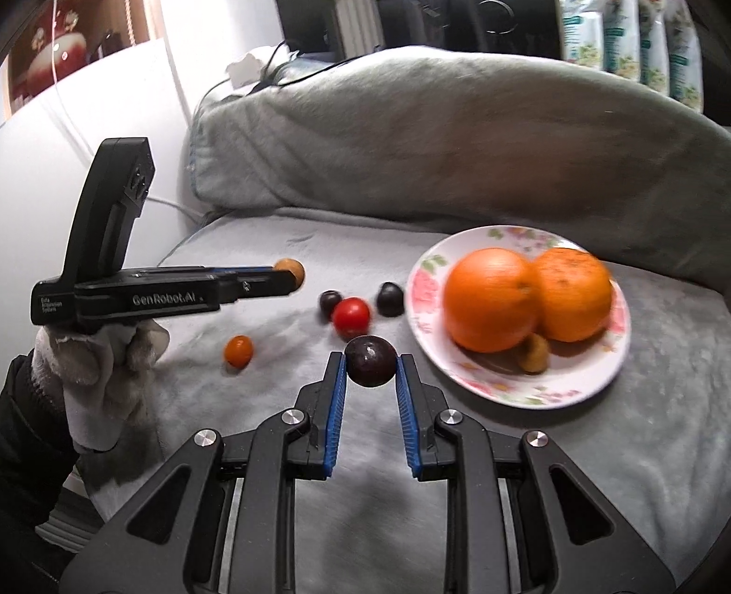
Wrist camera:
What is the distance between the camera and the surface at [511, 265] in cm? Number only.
14.3

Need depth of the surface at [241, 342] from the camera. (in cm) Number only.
22.4

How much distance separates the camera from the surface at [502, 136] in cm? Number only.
20.3

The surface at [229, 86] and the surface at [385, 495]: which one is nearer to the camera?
surface at [385, 495]

